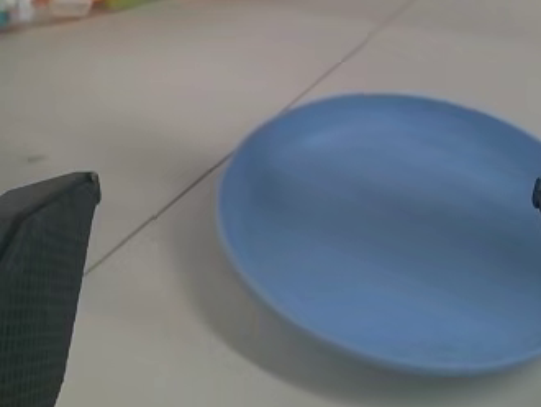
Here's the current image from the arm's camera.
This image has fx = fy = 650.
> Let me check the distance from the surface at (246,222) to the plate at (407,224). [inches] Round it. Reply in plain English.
The segment joining the surface at (246,222) and the plate at (407,224) has a length of 3 inches.
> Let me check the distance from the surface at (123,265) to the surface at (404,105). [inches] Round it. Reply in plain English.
The segment joining the surface at (123,265) and the surface at (404,105) has a length of 7 inches.
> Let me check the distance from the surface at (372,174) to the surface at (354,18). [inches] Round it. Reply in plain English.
The segment joining the surface at (372,174) and the surface at (354,18) has a length of 8 inches.
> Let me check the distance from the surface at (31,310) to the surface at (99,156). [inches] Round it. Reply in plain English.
The segment joining the surface at (31,310) and the surface at (99,156) has a length of 12 inches.
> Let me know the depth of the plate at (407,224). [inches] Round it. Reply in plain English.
The z-distance from the camera to the plate at (407,224) is 13 inches.
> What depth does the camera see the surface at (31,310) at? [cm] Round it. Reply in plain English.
The estimated depth of the surface at (31,310) from the camera is 8 centimeters.
